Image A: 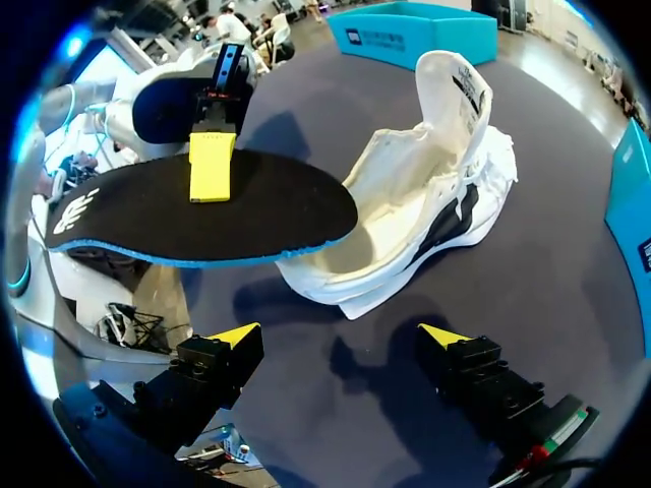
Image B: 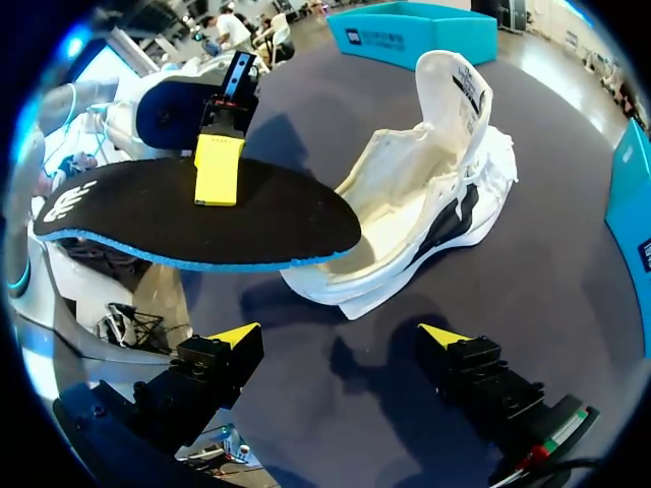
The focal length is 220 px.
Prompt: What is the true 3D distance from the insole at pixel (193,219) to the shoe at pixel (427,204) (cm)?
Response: 12.7

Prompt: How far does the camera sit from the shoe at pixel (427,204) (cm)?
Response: 12.3

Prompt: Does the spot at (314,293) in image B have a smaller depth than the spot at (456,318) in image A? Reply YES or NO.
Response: YES

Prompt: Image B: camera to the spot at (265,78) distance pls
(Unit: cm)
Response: 53.8

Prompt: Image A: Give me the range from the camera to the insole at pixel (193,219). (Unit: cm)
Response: 8.1

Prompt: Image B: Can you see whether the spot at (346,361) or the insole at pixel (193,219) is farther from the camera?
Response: spot at (346,361)

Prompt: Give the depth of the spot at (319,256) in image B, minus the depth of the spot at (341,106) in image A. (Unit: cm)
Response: -23.7

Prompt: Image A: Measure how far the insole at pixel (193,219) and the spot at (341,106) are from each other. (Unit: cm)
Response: 36.9

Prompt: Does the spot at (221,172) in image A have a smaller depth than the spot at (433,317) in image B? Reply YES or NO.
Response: YES

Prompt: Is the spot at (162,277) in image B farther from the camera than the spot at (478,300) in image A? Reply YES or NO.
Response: YES

